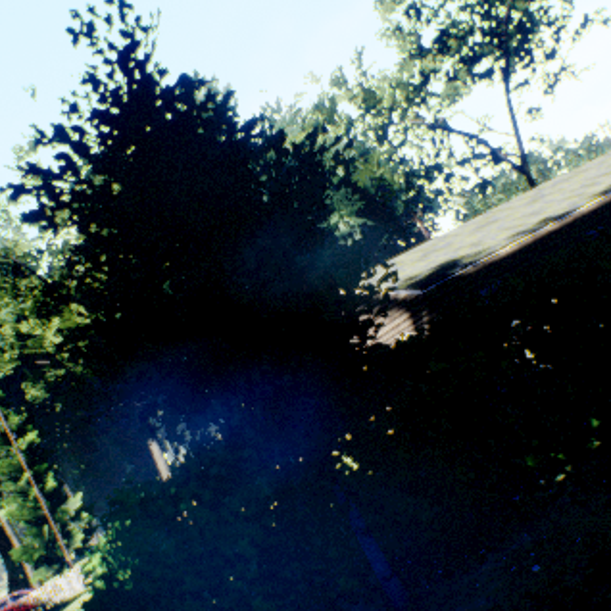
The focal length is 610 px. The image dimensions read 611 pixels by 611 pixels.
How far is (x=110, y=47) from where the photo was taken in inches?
324

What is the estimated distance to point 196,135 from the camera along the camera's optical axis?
29.1 ft

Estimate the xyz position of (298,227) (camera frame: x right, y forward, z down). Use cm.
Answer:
(-11, 829, -104)

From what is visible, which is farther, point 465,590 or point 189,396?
point 189,396

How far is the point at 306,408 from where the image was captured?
7375mm

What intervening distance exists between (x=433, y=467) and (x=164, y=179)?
5925 mm

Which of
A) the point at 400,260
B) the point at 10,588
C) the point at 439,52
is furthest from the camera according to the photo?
the point at 10,588

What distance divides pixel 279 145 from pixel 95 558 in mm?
11164

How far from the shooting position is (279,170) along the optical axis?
8182mm

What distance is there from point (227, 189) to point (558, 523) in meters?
6.30

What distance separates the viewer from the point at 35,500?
5107cm

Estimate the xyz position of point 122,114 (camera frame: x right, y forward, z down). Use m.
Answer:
(-2.40, 8.00, -2.48)

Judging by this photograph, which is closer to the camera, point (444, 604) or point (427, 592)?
point (444, 604)

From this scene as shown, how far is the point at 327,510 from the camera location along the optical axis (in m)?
7.25

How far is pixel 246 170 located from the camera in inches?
351

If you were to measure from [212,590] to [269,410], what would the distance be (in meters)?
3.30

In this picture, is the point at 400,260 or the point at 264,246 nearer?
the point at 264,246

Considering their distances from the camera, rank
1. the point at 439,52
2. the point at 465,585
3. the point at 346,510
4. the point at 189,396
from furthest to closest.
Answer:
the point at 439,52, the point at 189,396, the point at 465,585, the point at 346,510

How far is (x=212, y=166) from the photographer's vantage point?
877cm

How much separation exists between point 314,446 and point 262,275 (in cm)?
224

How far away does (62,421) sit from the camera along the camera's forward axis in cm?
7743

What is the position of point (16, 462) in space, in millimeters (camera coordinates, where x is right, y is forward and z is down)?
(-25016, 51360, 13506)

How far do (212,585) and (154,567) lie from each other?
85 cm
